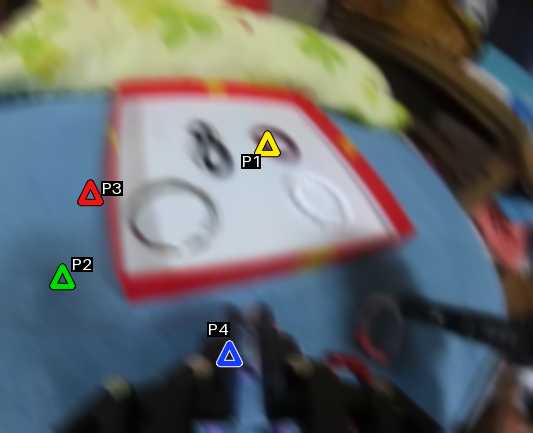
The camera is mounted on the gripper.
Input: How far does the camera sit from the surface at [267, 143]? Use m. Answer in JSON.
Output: {"result_m": 0.292}
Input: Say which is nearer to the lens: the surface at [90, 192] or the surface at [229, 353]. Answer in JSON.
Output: {"result": "surface at [229, 353]"}
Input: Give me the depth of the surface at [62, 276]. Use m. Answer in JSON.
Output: {"result_m": 0.130}
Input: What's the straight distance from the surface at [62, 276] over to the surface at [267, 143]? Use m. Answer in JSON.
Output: {"result_m": 0.241}
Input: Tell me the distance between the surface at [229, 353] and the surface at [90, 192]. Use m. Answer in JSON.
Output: {"result_m": 0.179}
